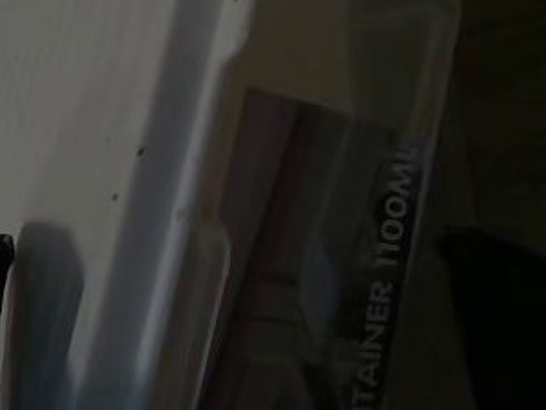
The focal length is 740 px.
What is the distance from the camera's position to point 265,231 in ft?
0.297

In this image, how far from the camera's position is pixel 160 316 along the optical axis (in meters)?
0.083

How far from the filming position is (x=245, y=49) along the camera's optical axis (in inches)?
3.34

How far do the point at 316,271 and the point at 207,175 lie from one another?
2.2 cm

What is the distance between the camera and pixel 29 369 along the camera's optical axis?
100mm

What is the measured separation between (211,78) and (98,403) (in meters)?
0.039

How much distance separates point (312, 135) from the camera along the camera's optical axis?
0.308 ft

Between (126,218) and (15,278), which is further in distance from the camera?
(15,278)

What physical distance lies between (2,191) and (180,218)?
6.8cm

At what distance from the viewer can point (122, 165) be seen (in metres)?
0.088

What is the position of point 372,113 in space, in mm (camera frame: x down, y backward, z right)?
(-12, -101, 13)

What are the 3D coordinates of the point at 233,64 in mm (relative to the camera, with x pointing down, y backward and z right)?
(-16, -84, -5)

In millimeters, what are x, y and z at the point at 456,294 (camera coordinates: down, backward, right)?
(12, -106, 24)

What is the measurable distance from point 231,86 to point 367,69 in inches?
0.93

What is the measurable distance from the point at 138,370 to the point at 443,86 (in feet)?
0.204

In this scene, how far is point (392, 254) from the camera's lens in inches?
4.20

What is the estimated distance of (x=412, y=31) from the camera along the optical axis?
0.107 m

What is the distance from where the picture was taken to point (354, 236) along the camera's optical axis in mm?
101

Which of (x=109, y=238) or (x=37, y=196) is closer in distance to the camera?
(x=109, y=238)
